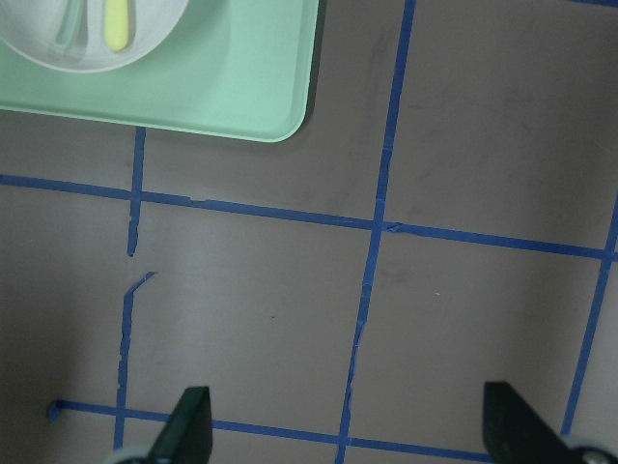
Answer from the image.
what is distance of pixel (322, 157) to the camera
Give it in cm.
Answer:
~44.1 cm
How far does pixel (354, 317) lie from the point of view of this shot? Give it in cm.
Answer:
~46.8 cm
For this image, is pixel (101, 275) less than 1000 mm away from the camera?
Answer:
yes
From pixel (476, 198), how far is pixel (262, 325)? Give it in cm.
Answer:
~25.3 cm
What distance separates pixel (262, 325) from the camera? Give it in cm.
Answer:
~47.0 cm
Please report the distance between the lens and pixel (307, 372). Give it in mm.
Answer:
~478 mm
